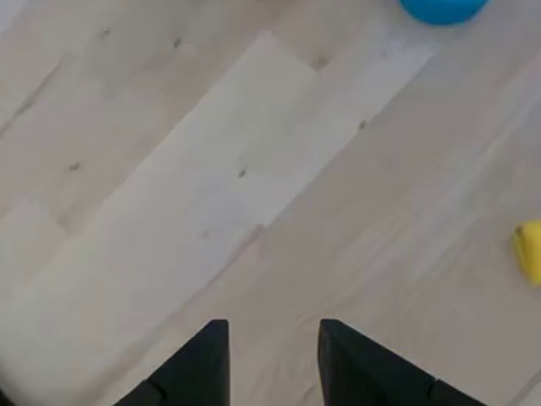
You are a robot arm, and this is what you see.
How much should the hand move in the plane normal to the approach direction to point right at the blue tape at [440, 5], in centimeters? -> 12.0 to the right, 10.0 up
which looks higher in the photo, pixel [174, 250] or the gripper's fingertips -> pixel [174, 250]
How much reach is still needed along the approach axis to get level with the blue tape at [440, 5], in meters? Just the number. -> 0.228
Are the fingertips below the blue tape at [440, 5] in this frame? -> yes
